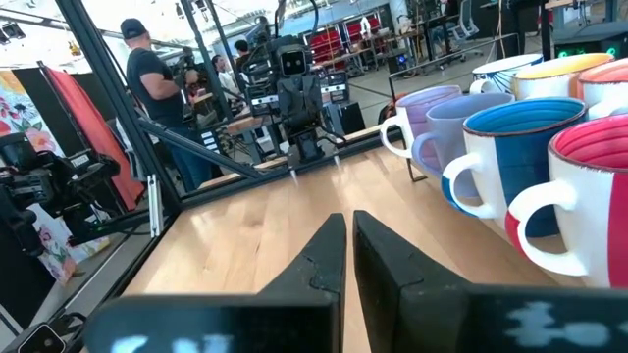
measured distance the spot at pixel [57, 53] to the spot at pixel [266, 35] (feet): 13.6
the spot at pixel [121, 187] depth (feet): 11.2
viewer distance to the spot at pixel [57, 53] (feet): 11.6
